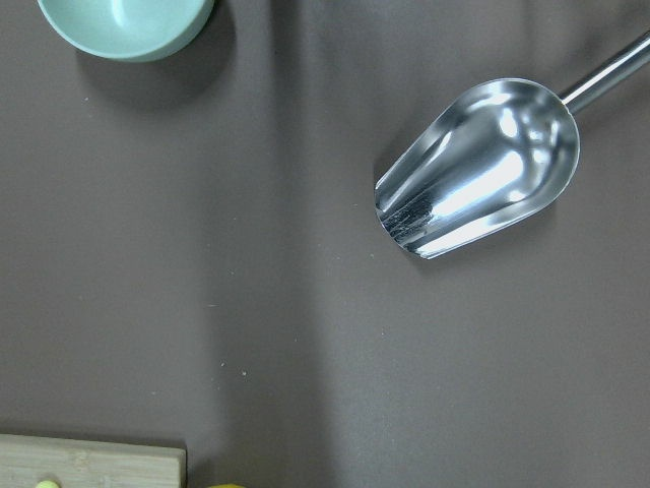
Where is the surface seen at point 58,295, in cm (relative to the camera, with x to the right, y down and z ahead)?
(-22.8, 4.5, 39.9)

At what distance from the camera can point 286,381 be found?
38.4 cm

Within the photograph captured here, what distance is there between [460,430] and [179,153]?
31.9 cm

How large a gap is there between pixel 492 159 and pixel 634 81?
0.413ft

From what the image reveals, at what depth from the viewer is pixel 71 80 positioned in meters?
0.391

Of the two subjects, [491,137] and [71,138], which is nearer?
[491,137]

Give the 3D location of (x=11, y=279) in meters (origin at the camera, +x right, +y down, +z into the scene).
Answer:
(-0.270, 0.031, 0.402)

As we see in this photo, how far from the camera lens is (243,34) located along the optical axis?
1.239ft

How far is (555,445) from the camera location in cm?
36.8

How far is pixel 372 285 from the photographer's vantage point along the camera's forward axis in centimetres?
37.6

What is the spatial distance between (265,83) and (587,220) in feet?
0.895

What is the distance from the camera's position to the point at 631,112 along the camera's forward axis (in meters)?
0.354

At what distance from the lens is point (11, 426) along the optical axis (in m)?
0.406

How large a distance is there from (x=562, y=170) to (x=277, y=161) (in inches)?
8.25

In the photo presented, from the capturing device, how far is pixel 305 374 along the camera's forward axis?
15.07 inches

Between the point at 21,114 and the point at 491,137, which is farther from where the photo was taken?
the point at 21,114

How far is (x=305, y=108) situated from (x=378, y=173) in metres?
0.078

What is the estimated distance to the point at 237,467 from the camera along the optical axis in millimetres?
390

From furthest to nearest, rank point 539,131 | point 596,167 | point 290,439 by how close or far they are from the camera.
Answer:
1. point 290,439
2. point 596,167
3. point 539,131

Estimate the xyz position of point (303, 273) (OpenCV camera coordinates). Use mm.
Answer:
(-19, 25, 380)

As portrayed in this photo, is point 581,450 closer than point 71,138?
Yes

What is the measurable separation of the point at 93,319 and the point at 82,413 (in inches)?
3.21

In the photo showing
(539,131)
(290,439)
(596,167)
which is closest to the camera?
(539,131)
